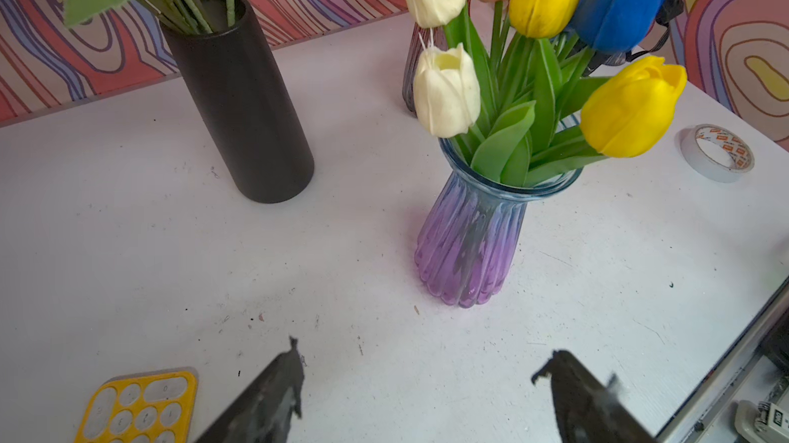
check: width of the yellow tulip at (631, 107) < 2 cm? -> no
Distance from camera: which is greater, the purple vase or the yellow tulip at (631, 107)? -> purple vase
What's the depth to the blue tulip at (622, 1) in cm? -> 14.7
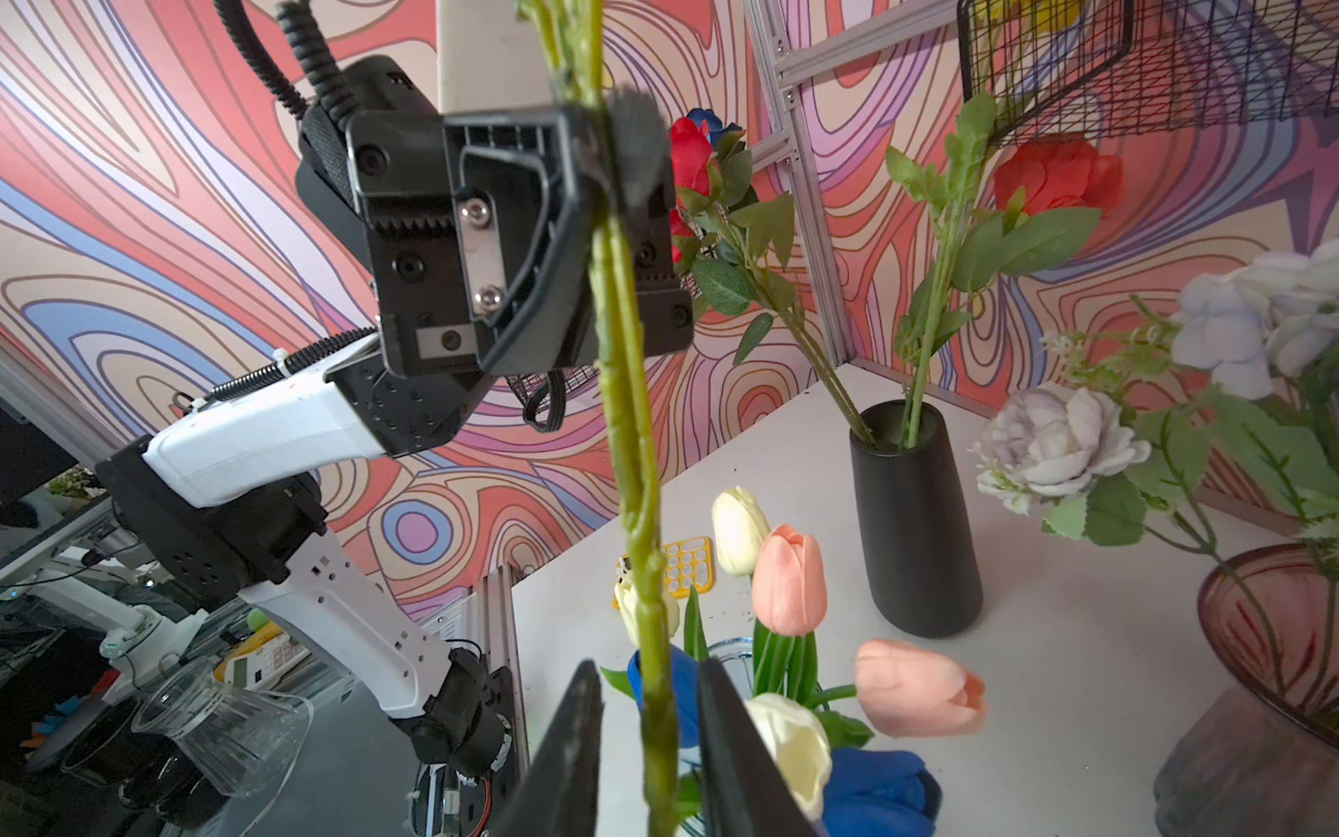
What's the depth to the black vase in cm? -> 40.7
